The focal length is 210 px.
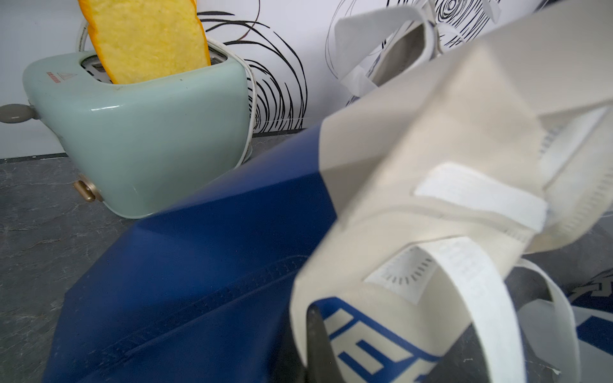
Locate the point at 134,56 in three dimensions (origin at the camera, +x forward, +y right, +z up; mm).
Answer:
(215, -171, 130)

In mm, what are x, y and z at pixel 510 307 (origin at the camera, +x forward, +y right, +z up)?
(66, 64, -33)

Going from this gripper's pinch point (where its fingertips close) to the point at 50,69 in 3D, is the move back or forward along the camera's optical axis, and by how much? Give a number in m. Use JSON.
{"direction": "forward", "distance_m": 0.112}

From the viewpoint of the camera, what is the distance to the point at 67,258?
0.263 meters

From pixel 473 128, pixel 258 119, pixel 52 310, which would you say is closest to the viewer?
pixel 473 128

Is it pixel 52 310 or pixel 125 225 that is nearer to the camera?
pixel 52 310

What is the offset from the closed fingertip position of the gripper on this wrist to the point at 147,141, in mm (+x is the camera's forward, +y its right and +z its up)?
(142, -174, 105)

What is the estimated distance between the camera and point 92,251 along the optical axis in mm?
273

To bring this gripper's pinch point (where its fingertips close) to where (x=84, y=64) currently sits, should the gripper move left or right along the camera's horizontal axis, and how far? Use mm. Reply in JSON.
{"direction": "left", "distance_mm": 235}

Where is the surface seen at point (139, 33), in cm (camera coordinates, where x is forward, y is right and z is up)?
(20.8, -16.1, 14.7)

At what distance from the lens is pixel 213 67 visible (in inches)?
10.49

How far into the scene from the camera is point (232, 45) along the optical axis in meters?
0.364

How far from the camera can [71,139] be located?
20.4cm

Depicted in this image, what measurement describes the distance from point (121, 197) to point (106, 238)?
0.071 m

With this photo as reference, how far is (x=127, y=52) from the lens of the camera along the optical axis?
8.27 inches

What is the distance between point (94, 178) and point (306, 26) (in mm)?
388

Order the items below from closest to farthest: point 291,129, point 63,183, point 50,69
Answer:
point 50,69, point 63,183, point 291,129

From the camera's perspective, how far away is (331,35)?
1.360 ft

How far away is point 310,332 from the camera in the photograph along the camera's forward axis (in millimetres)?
74

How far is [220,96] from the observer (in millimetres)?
275

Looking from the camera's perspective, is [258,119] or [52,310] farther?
[258,119]

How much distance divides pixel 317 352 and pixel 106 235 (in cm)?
34.9

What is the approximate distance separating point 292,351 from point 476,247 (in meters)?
0.067

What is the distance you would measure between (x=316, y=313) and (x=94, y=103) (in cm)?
26.0

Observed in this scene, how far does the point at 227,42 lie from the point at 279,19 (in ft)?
0.312

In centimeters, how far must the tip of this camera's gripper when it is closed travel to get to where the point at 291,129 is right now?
47.8

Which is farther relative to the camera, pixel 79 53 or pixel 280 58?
pixel 280 58
